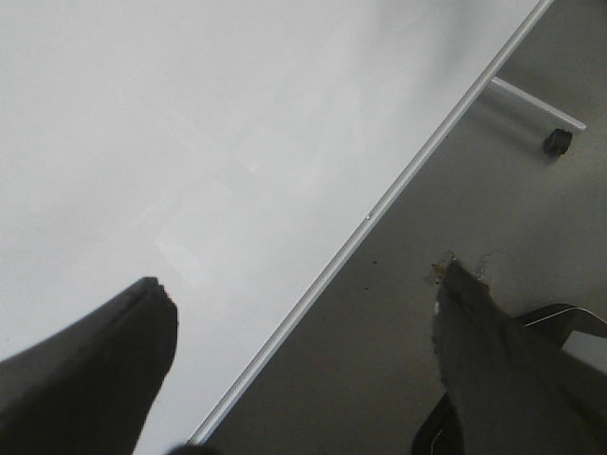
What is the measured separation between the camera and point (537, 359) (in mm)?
77

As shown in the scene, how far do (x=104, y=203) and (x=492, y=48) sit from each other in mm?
430

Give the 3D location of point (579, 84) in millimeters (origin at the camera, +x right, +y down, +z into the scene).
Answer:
(703, -311, 1201)

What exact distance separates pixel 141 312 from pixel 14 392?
2.9 centimetres

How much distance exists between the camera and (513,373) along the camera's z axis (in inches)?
3.17

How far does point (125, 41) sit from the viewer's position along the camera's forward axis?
28.3 centimetres

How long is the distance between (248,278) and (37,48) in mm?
227

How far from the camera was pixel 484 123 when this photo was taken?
1198 millimetres

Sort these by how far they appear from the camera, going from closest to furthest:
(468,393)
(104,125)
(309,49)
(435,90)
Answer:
(468,393) → (104,125) → (309,49) → (435,90)

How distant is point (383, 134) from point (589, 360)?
55.8 cm

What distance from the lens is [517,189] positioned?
1130 mm

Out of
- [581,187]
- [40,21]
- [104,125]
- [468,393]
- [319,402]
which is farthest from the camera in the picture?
[581,187]

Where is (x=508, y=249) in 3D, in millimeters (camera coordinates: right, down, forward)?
(473, 100, 1083)

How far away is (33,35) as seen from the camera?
0.834ft

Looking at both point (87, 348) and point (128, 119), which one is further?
point (128, 119)

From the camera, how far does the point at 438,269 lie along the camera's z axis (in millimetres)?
1089

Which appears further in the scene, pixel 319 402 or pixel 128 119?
pixel 319 402

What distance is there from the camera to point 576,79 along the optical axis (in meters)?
1.207

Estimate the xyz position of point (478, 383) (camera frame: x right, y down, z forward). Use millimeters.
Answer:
(34, 35, 92)

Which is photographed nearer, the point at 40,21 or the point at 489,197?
the point at 40,21

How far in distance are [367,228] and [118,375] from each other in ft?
1.306

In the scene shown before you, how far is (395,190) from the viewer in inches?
18.91

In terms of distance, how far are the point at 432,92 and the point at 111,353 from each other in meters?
0.444
